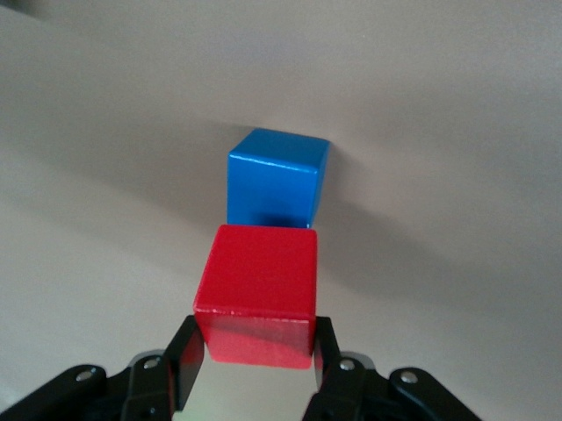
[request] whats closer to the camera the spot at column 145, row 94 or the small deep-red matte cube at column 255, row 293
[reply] the small deep-red matte cube at column 255, row 293
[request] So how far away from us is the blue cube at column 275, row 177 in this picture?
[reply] approx. 6.9 inches
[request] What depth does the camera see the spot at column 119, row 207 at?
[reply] approx. 10.9 inches
